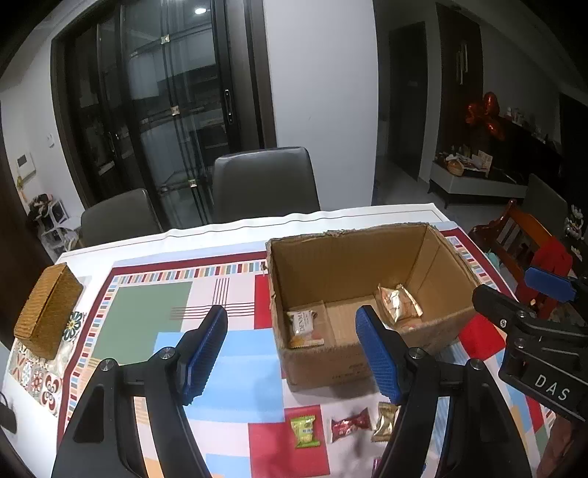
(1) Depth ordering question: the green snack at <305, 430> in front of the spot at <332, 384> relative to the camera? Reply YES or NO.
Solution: YES
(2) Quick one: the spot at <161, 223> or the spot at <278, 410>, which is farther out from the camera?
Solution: the spot at <161, 223>
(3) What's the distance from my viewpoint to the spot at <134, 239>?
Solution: 584 mm
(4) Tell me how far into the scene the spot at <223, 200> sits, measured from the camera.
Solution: 806 mm
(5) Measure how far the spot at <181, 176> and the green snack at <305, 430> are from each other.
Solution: 1516 mm
